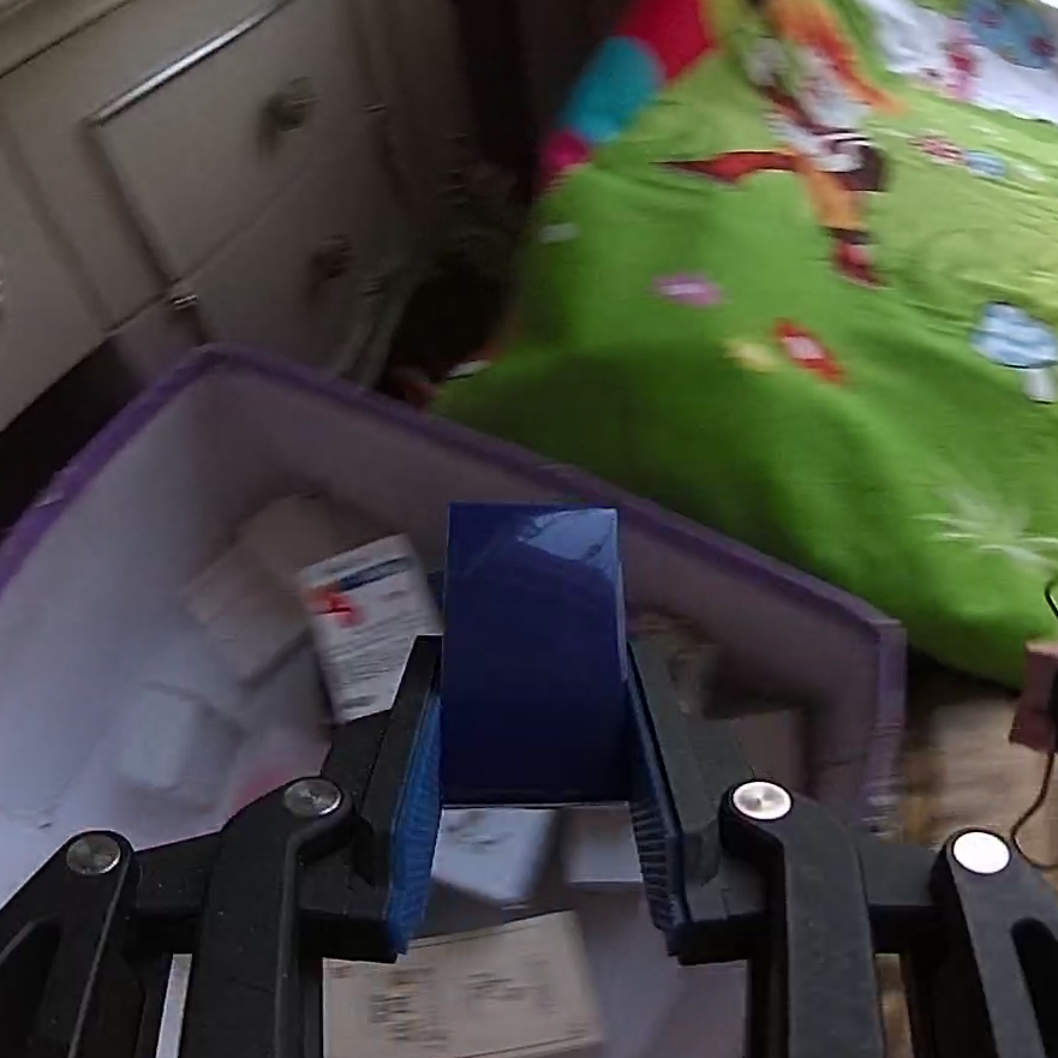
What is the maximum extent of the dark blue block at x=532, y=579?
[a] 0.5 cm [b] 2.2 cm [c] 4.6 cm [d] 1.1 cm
c
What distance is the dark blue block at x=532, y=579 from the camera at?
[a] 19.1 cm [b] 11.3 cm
b
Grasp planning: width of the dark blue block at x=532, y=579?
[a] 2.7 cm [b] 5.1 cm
a
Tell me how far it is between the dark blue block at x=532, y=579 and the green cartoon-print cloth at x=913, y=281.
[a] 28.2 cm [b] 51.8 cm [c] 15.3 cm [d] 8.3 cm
a
